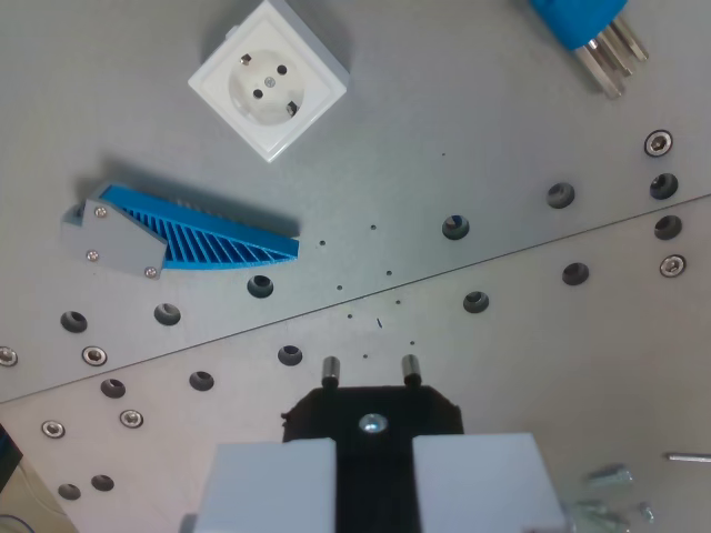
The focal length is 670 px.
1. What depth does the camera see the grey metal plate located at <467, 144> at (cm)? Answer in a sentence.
The grey metal plate located at <467, 144> is at a depth of 42.5 cm.
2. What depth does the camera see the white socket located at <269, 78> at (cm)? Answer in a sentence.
The white socket located at <269, 78> is at a depth of 36.9 cm.
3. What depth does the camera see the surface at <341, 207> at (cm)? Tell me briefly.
The surface at <341, 207> is at a depth of 44.1 cm.
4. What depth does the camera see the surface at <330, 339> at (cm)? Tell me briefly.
The surface at <330, 339> is at a depth of 48.7 cm.
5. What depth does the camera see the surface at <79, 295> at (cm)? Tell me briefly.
The surface at <79, 295> is at a depth of 46.4 cm.
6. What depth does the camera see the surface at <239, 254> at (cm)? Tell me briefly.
The surface at <239, 254> is at a depth of 41.9 cm.
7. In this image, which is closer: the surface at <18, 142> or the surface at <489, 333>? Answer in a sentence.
Of the surface at <18, 142> and the surface at <489, 333>, nearest the camera position is the surface at <18, 142>.
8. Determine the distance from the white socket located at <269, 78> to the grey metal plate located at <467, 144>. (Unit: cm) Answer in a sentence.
From the white socket located at <269, 78> to the grey metal plate located at <467, 144> it is 13.2 cm.
